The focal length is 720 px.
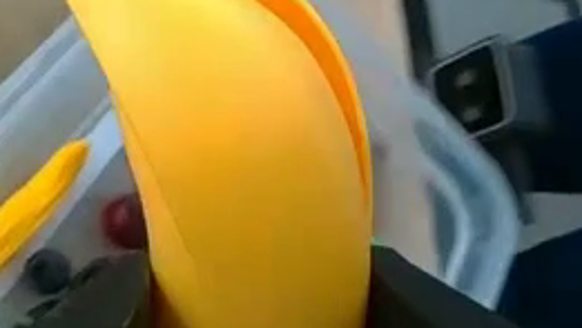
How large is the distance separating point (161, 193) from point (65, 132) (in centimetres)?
19.2

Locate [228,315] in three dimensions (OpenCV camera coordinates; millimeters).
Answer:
(-8, 19, 89)

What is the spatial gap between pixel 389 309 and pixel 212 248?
2.3cm

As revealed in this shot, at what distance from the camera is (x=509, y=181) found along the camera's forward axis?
352mm

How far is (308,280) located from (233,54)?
1.16 inches

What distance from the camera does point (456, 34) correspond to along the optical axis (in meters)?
1.95

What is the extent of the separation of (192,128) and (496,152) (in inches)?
11.28

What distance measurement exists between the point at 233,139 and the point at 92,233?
0.18m

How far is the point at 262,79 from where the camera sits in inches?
3.44

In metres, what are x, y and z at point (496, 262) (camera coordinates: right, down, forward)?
(0.074, 0.036, 0.277)

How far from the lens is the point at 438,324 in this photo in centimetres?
8.2

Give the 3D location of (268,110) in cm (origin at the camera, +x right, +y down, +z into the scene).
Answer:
(-0.3, -0.6, 8.7)

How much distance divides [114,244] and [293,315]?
0.18 meters

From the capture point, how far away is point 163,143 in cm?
8.5

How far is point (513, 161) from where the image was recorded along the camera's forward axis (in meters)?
0.35

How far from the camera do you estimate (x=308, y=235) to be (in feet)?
0.30

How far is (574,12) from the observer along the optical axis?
2315 mm

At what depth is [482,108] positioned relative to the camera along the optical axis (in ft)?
1.16
